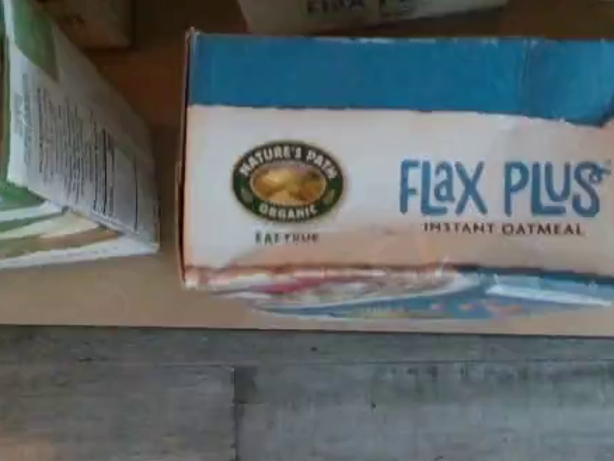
Report the depth value at the point at [23, 41]. Use millimeters.
238 millimetres
ok so the point at [593, 98] and the point at [321, 313], which one is further away from the camera in this shot
the point at [321, 313]
Give me the range from the camera to the point at [295, 100]. Use millimeters.
219 millimetres
Work out how far the point at [425, 271] is from the camera's viewpoint. Use millimeters.
212 millimetres
Along the viewing direction, how far away is the point at [281, 381]? Use millimeters.
487 millimetres
Need depth of the point at [51, 297] from the camera. Use millimeters.
417 millimetres
Could you work out the distance between the point at [51, 297] and the point at [321, 313]? Use millimeters.
163 millimetres
